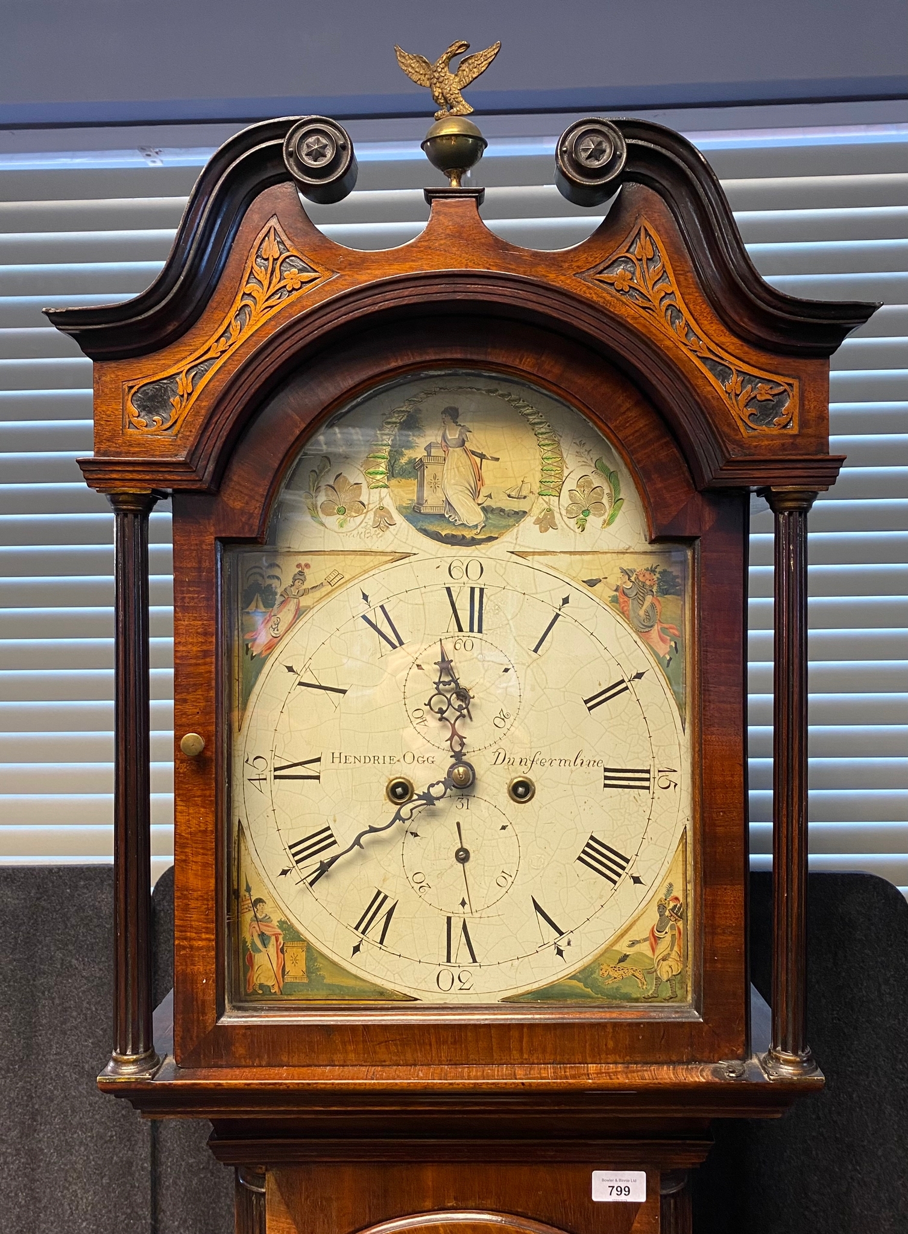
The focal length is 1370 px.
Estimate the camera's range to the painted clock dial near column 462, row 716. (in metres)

0.986 m

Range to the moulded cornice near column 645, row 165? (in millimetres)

949 mm

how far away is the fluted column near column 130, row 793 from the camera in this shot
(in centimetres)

95.6 cm

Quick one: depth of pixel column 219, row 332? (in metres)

0.956 m

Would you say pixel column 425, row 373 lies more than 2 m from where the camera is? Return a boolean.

false

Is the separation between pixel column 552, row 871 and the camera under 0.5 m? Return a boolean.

false

